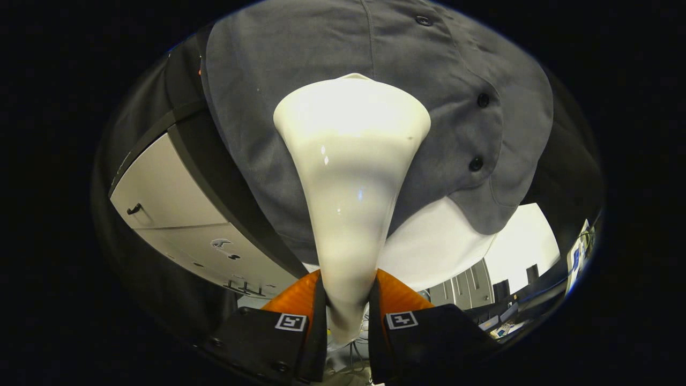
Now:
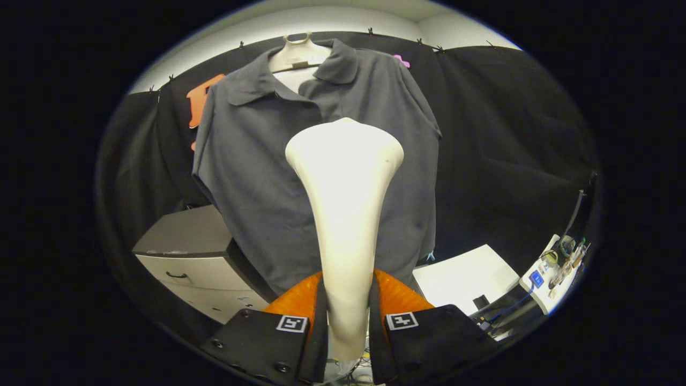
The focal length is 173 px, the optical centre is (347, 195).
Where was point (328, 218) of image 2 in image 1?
moved
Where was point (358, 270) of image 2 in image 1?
moved
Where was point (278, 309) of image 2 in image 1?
on the gripper
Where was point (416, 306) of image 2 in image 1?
on the gripper
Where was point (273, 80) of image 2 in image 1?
out of view
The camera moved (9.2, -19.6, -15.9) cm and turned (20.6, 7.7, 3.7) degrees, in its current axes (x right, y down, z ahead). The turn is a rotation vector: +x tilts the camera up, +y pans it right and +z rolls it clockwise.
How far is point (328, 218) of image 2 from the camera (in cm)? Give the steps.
Same point in image 1: it moved, so can't triangulate
Depth by eye ≈ 11.2 cm
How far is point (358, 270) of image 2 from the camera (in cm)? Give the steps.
Same point in image 1: it moved, so can't triangulate
Depth by eye ≈ 10.5 cm
